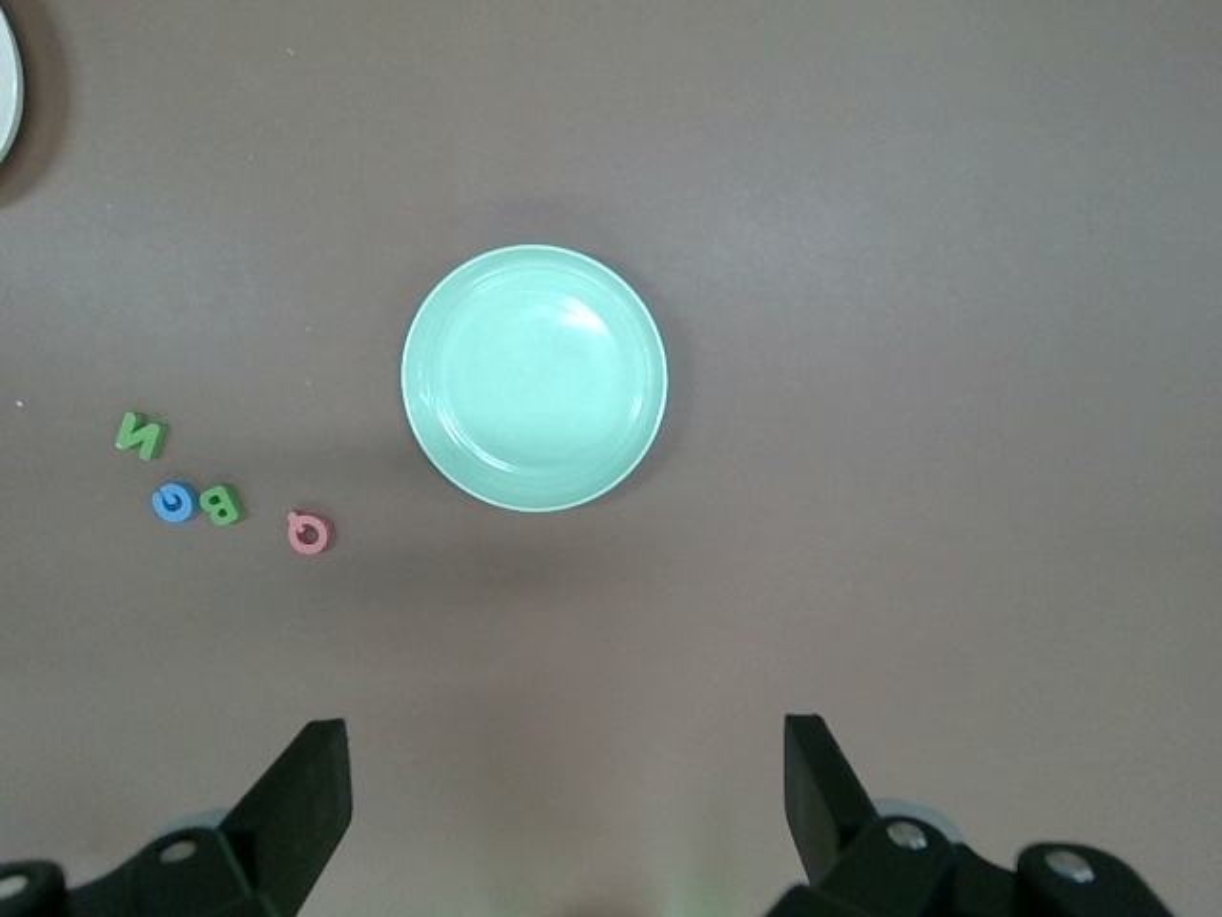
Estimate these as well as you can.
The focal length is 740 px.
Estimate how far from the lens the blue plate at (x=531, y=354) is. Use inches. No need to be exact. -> 22 inches
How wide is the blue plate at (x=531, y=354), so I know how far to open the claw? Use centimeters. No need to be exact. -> 20 centimeters
